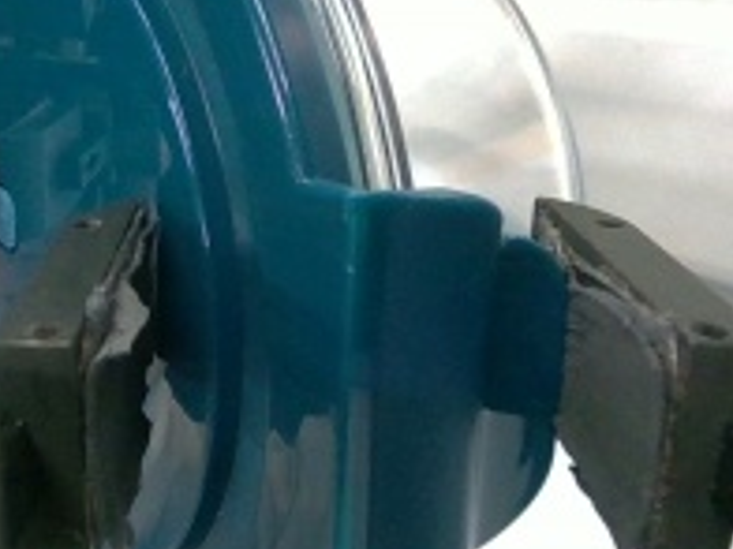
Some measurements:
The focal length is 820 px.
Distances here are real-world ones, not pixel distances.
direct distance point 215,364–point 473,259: 3.2 cm
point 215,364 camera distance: 9.1 cm
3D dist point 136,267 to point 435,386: 3.3 cm
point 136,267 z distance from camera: 8.5 cm
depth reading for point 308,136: 7.8 cm
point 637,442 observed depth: 7.6 cm
